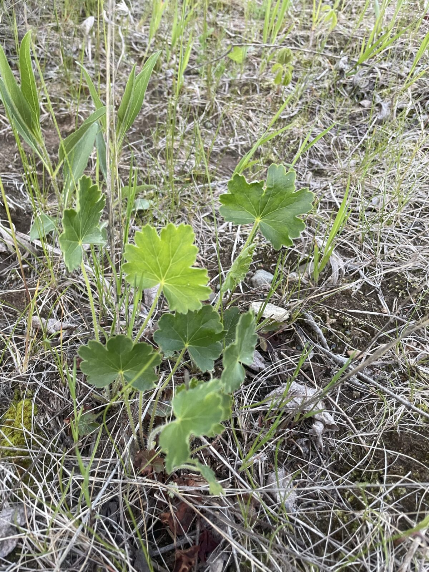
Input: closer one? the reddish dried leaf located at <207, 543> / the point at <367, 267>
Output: The reddish dried leaf located at <207, 543>.
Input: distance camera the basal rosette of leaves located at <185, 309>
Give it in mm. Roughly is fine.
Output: 303 millimeters.
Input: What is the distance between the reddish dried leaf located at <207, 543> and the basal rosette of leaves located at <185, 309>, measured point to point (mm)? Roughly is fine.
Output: 139 millimeters.
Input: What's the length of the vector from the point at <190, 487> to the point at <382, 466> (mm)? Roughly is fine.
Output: 127 millimeters.
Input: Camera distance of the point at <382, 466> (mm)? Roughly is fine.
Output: 336 millimeters.
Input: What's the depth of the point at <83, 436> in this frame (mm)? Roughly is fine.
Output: 337 millimeters.
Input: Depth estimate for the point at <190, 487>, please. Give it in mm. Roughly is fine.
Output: 313 millimeters.
